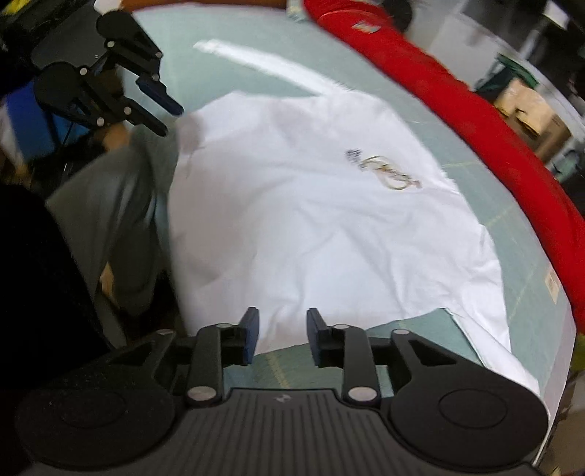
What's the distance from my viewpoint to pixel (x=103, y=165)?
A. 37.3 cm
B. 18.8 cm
A. 37.3 cm
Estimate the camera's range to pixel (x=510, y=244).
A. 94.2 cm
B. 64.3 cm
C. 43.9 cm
C. 43.9 cm
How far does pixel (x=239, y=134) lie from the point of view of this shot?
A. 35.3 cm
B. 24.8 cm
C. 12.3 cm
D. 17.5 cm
A. 35.3 cm
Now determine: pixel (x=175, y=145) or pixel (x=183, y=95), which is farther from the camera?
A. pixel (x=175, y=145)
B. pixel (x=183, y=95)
B. pixel (x=183, y=95)
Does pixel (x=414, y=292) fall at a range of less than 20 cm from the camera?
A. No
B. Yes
A. No
